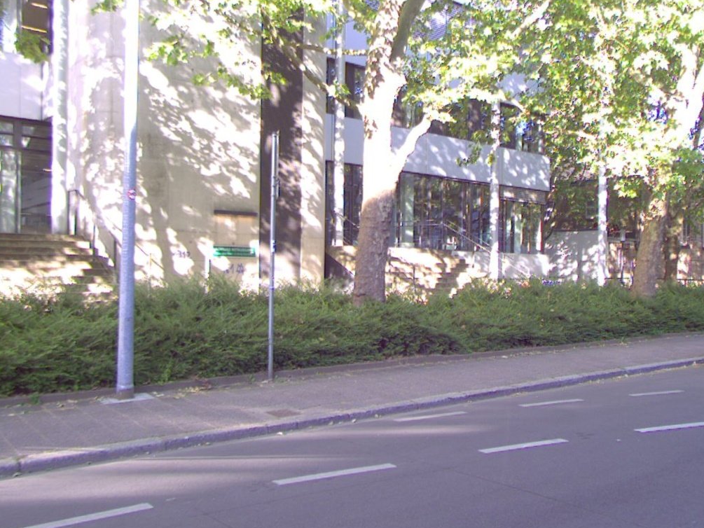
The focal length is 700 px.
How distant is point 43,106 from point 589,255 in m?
33.2

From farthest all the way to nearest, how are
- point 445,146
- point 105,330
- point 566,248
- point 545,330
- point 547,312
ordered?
point 566,248 → point 445,146 → point 547,312 → point 545,330 → point 105,330

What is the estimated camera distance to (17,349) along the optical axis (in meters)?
7.85

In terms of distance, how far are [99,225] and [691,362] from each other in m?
13.2

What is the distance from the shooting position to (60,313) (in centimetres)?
856

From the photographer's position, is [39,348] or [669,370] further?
[669,370]

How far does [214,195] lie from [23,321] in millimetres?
9668

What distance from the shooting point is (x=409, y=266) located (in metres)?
21.3

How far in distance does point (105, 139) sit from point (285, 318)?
8.78m

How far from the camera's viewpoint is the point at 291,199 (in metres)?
19.3

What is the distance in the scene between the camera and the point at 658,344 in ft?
47.2

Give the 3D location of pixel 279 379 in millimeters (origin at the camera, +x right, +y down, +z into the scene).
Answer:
(-967, 1482, 9245)

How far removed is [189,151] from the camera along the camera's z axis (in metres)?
17.4

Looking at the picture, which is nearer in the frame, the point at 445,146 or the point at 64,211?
the point at 64,211

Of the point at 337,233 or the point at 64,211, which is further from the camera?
the point at 337,233

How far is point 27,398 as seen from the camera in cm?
753

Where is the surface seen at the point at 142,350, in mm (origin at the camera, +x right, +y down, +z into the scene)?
(-2656, 1058, 8868)

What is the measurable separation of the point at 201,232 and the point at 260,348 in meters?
8.67

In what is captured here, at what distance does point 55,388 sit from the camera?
25.8 feet

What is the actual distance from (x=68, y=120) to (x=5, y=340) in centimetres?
1123

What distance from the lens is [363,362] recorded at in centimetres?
1043

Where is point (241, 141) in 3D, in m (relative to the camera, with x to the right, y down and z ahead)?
(-2.89, -3.08, 18.26)

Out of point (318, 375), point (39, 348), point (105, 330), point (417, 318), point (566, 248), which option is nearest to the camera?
point (39, 348)
